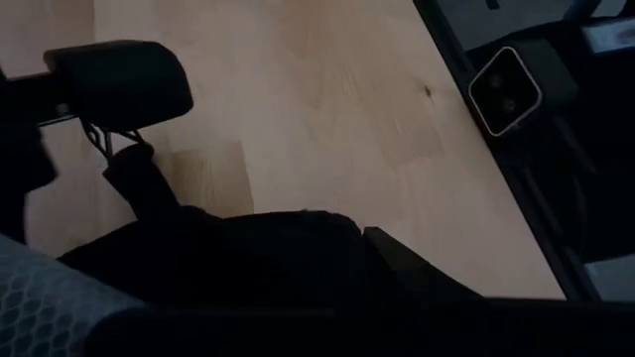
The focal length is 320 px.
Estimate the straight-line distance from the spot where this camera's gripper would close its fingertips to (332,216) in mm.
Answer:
78

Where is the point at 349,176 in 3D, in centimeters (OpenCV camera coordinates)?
(1.9, -0.4, 21.0)

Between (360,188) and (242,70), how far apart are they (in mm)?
123

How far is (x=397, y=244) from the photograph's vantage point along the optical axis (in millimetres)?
85

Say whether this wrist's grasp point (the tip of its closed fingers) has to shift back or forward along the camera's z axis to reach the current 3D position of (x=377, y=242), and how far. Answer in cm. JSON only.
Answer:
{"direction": "back", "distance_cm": 2.3}

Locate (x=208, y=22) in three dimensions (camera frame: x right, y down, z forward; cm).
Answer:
(-8.8, -12.6, 25.1)

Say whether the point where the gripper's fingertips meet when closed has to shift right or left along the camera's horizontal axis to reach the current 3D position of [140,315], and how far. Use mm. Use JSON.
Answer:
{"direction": "left", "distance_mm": 29}

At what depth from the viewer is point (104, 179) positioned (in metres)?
0.194

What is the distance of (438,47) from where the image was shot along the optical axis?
26.5cm

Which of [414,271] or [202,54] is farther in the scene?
[202,54]

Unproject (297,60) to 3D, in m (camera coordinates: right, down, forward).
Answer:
(-0.017, -0.092, 0.244)

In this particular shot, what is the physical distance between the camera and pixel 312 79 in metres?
0.239

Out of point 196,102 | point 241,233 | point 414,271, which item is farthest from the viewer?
point 196,102

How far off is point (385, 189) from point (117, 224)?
0.162 metres

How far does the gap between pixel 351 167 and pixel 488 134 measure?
0.102 m

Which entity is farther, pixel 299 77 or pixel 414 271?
pixel 299 77

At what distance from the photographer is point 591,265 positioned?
0.201 meters

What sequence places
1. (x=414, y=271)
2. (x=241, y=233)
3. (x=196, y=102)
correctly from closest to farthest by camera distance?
(x=414, y=271), (x=241, y=233), (x=196, y=102)

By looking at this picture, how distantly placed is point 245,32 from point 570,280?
0.283m

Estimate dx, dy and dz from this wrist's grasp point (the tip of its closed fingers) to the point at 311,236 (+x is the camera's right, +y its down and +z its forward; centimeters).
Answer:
(-1.5, 1.1, 6.8)

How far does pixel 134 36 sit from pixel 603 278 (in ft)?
1.187

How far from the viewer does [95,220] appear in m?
0.184

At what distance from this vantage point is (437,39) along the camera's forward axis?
0.882ft

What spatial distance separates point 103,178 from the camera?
0.638 feet

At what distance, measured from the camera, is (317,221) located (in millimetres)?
184

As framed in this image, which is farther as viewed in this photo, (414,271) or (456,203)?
(456,203)

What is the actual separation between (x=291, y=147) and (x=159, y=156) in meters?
0.084
